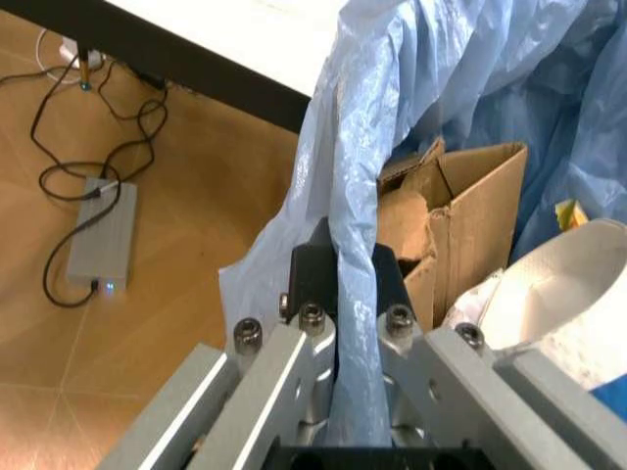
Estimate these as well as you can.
Query: How far is the surface at (298, 55) from the surface at (123, 80) (meters)?
Result: Approx. 1.228 meters.
Query: Which sits closer to the camera, the surface at (106, 343) or the surface at (189, 248), in this frame?
Result: The surface at (106, 343).
Query: What's the depth to the surface at (59, 176) (meters)?
Result: Approx. 0.940 meters.
Query: Which is nearer to us in this shot, the surface at (30, 99) or the surface at (123, 80)?
Result: The surface at (30, 99).
Query: Can you tell how far the surface at (33, 158) is from the camera (meters)?
Result: Approx. 0.931 meters.
Query: camera to the surface at (298, 55) distance pls
Give it in meters.
Result: Approx. 0.259 meters.
Query: Between the surface at (33, 158) and the surface at (106, 343), what's the distance (meters)?
Result: Approx. 0.498 meters.
